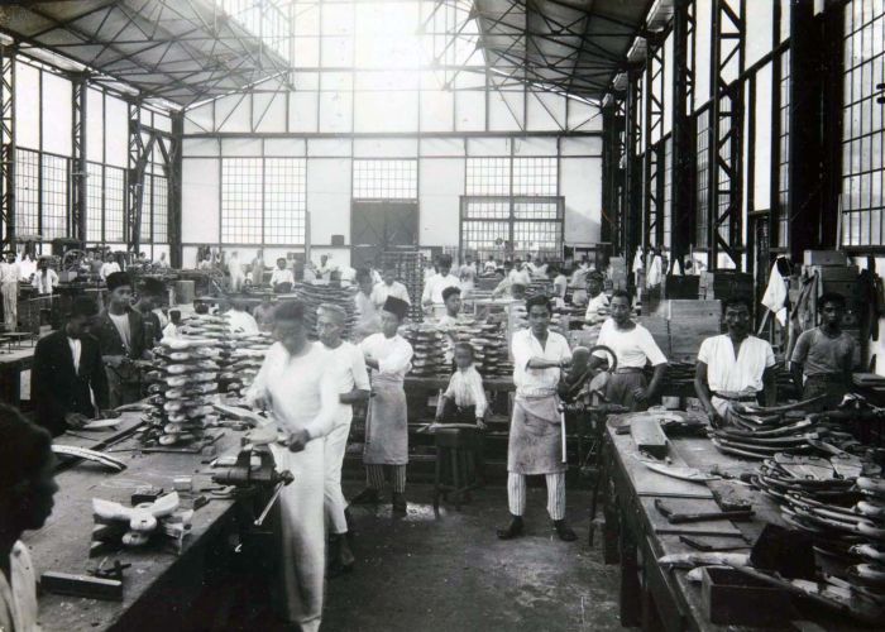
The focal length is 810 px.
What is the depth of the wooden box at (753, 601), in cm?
258.6
